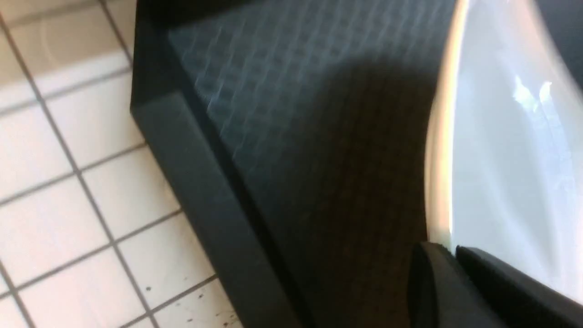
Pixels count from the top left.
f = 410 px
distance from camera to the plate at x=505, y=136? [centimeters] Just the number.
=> 24.0
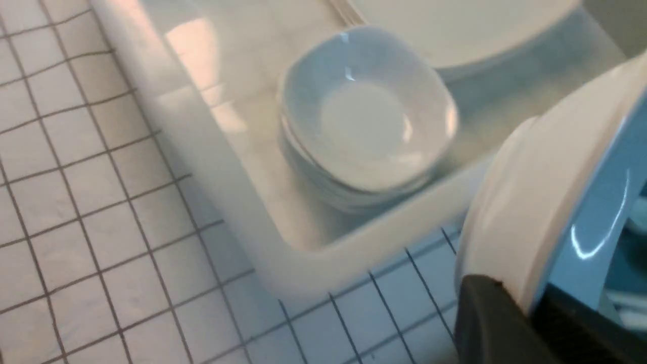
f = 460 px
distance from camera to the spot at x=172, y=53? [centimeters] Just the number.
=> 27.8
